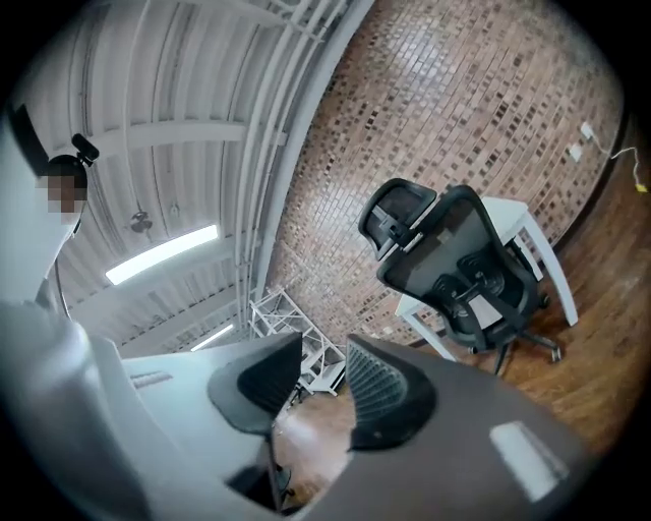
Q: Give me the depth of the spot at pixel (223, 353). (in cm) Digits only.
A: 6
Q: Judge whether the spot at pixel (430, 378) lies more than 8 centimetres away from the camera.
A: nope
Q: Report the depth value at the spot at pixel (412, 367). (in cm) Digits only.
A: 5
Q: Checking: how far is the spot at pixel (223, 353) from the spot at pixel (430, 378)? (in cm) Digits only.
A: 9
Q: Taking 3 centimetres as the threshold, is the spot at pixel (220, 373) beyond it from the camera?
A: yep
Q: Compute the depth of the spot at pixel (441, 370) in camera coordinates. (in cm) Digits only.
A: 5
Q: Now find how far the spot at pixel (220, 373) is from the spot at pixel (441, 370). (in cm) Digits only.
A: 9
